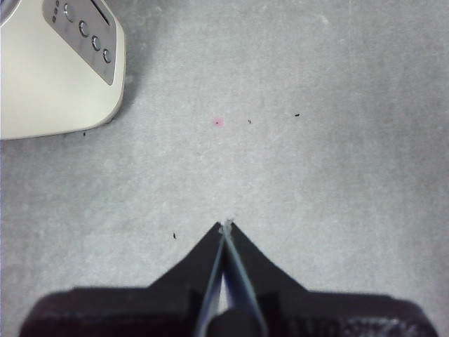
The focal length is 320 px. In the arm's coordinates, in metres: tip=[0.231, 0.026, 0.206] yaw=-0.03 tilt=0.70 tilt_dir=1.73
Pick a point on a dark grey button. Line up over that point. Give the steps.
Dark grey button: pixel (69, 12)
Where the gripper would land: (257, 252)
Gap right in the image ≈ -0.146 m
Gap up in the image ≈ 0.186 m
Image right, in the arm's axes = (cos(yaw), sin(yaw)) = (cos(-0.03), sin(-0.03)) = (1.000, -0.030)
Image up, in the arm's axes = (-sin(yaw), cos(yaw)) = (0.030, 1.000)
Move = gap right × image right + gap up × image up = -0.146 × (1.000, -0.030) + 0.186 × (0.030, 1.000) = (-0.140, 0.190) m
Goal = tip + move = (0.231, 0.026) + (-0.140, 0.190) = (0.091, 0.216) m
Length of the move = √((-0.140)² + 0.190²) = 0.236 m
Lined up before the move (within 0.02 m)? 0.236 ≥ 0.02, so no
